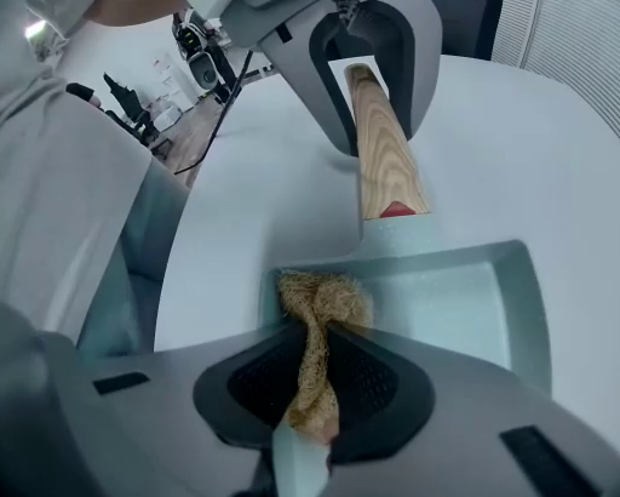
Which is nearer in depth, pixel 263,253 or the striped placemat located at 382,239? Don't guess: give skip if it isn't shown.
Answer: skip
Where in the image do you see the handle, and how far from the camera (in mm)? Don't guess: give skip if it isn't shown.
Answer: 384,155, 98 mm
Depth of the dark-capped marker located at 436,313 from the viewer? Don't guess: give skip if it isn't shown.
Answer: skip
